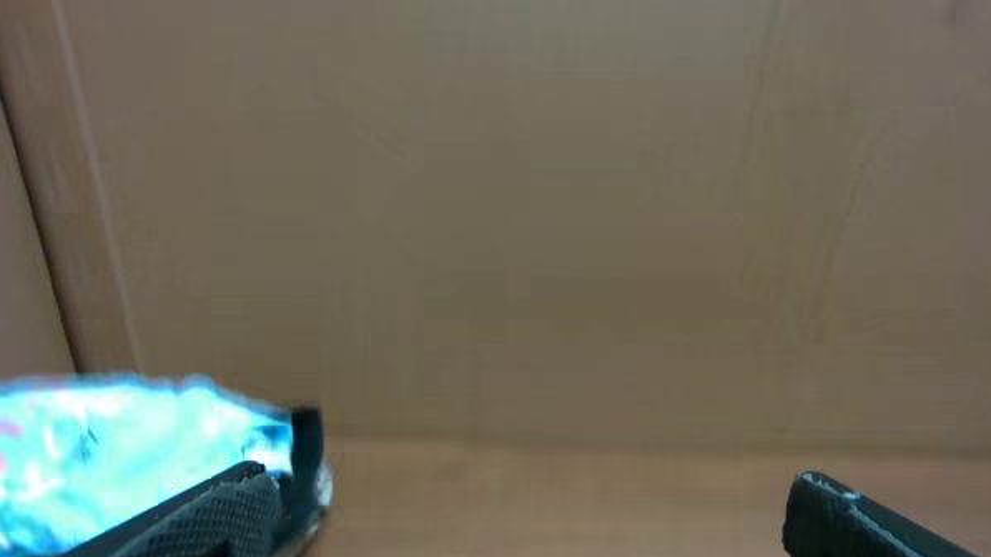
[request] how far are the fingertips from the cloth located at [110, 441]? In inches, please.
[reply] 16 inches
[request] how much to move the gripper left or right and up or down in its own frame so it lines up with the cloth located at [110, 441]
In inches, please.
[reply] 12 inches left, then 7 inches down
